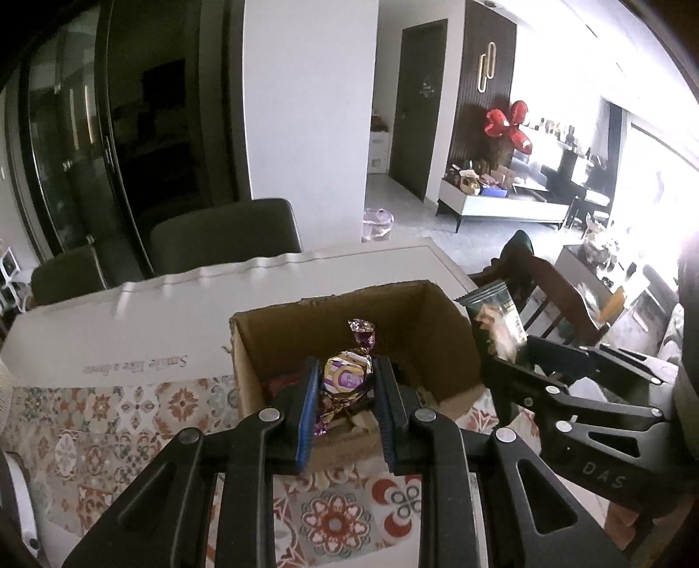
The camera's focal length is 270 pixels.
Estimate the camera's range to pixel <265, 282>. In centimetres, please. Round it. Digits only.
52
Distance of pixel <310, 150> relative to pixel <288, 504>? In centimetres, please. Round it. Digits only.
128
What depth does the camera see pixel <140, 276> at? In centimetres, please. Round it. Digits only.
131
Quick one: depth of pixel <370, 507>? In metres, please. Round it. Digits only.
0.24
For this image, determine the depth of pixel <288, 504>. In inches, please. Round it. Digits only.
9
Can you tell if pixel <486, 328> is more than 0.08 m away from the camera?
Yes.
